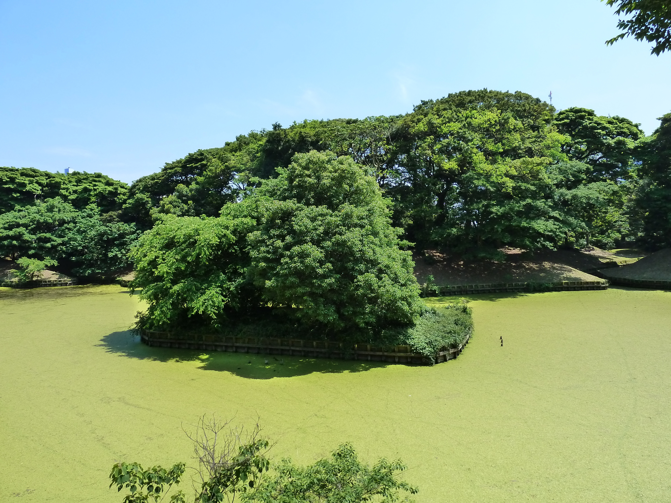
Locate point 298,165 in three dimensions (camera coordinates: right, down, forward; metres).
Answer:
(-1.30, -3.07, 13.77)

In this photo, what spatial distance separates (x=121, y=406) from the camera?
902cm

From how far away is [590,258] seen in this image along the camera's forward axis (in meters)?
28.5

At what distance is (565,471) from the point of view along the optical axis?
6312mm

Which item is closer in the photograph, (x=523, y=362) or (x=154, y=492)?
(x=154, y=492)

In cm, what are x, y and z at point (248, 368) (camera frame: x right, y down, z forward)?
(-259, 350, 1156)

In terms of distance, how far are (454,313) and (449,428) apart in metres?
7.32

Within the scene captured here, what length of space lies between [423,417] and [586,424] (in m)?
3.17

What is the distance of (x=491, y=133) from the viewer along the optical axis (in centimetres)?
2569

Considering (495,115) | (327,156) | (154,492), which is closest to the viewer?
(154,492)

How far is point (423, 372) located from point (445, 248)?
61.8 ft

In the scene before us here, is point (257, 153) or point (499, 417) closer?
point (499, 417)

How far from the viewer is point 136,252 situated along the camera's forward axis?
14086mm

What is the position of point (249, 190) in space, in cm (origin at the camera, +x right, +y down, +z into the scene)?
(-420, -299, 1891)

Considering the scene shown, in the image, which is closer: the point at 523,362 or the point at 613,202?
the point at 523,362

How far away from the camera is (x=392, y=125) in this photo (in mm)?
26641

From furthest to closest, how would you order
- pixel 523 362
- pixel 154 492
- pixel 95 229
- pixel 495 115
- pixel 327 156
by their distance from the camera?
pixel 95 229
pixel 495 115
pixel 327 156
pixel 523 362
pixel 154 492

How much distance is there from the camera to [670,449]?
6.80 m

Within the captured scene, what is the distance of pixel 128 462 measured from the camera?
6.78 m

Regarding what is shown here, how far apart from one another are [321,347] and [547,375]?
253 inches

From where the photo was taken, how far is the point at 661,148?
1009 inches

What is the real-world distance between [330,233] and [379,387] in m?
4.72

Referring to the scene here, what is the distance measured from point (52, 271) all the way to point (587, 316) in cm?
3588
